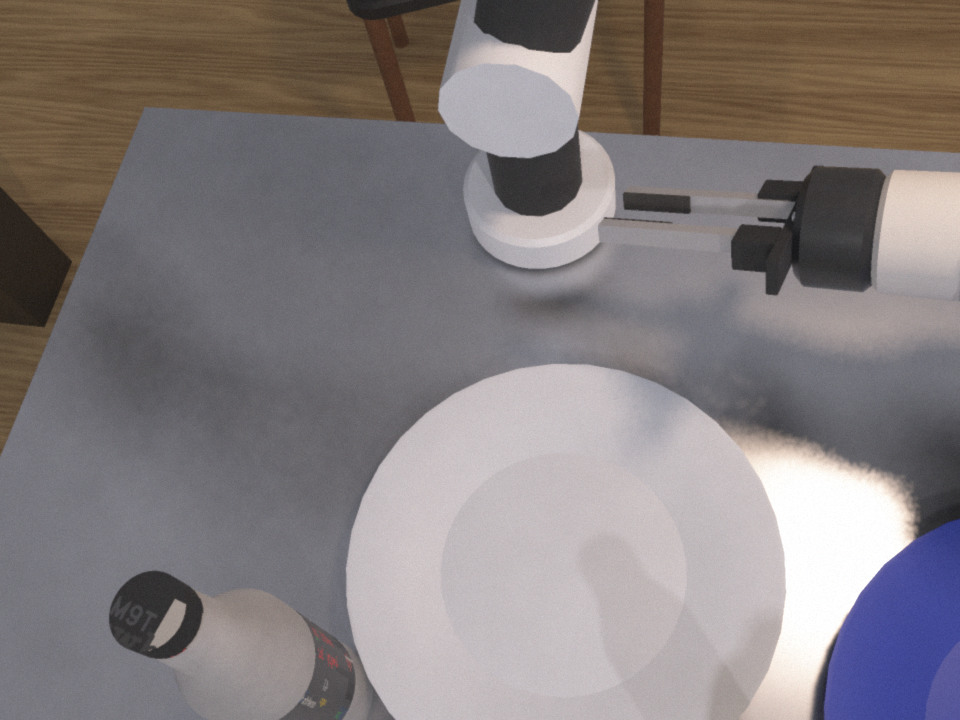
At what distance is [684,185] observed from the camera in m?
0.691

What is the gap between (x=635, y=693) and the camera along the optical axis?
1.771ft

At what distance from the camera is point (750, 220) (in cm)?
67.0

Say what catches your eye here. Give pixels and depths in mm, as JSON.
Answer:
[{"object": "plate", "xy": [566, 557], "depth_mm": 581}]

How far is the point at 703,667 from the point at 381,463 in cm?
22.2

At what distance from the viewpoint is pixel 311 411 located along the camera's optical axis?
65.3 centimetres

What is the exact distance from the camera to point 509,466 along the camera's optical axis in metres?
0.612

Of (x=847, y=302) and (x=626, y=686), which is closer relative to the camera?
(x=626, y=686)

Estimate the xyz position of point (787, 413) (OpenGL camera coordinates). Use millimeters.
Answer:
(190, -33, -606)

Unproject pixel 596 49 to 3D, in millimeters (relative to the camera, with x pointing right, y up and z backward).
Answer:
(211, 562, -1771)

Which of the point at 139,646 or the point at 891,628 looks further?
the point at 891,628

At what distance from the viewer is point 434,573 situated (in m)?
0.587

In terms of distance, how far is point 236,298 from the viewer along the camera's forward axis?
702mm

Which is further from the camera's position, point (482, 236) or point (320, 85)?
point (320, 85)

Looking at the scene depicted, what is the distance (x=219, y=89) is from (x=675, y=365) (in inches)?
57.89

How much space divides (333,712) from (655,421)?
25.1 centimetres

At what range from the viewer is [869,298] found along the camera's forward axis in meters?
0.632

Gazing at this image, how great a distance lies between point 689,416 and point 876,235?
17.1 cm
